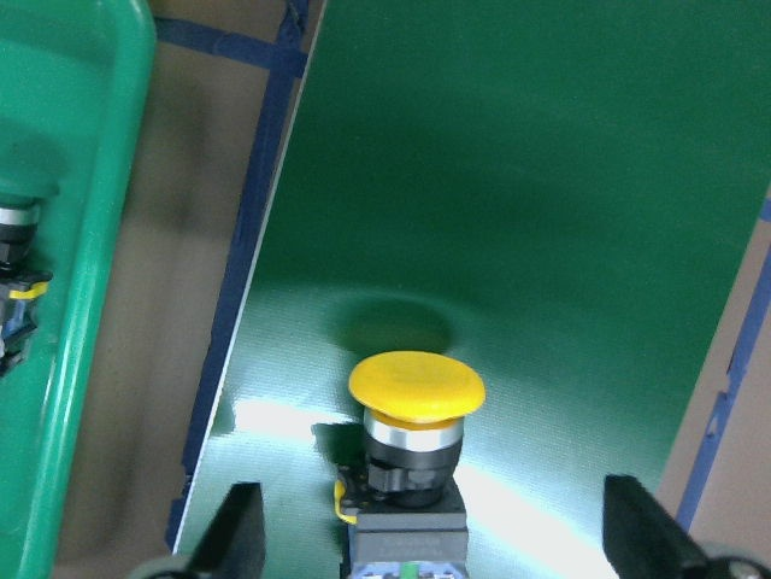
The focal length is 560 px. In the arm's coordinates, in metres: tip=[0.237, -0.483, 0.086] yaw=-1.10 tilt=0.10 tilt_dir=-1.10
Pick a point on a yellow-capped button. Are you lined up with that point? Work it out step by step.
Yellow-capped button: at (411, 386)
Where the gripper would land: (427, 487)
Error right in the image ≈ -0.005 m
Error up in the image ≈ 0.030 m
Image right, in the arm's axes = (cos(yaw), sin(yaw)) = (cos(-1.10), sin(-1.10)) = (0.454, -0.891)
Image up, in the arm's axes = (-sin(yaw), cos(yaw)) = (0.891, 0.454)
Move = error right * image right + error up * image up = -0.005 * (0.454, -0.891) + 0.030 * (0.891, 0.454) = (0.024, 0.018) m
New position = tip + move = (0.237, -0.483) + (0.024, 0.018) = (0.261, -0.465) m
Length of the move = sqrt(0.024^2 + 0.018^2) = 0.030 m
Lined up (within 0.02 m)? 0.030 >= 0.02, so no
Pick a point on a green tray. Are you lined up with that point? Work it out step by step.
Green tray: at (76, 59)
Where the gripper would land: (427, 487)
Error right in the image ≈ -0.120 m
Error up in the image ≈ 0.142 m
Image right, in the arm's axes = (cos(yaw), sin(yaw)) = (cos(-1.10), sin(-1.10)) = (0.454, -0.891)
Image up, in the arm's axes = (-sin(yaw), cos(yaw)) = (0.891, 0.454)
Move = error right * image right + error up * image up = -0.120 * (0.454, -0.891) + 0.142 * (0.891, 0.454) = (0.072, 0.171) m
New position = tip + move = (0.237, -0.483) + (0.072, 0.171) = (0.309, -0.312) m
Length of the move = sqrt(0.072^2 + 0.171^2) = 0.186 m
Lined up (within 0.02 m)? 0.186 >= 0.02, so no
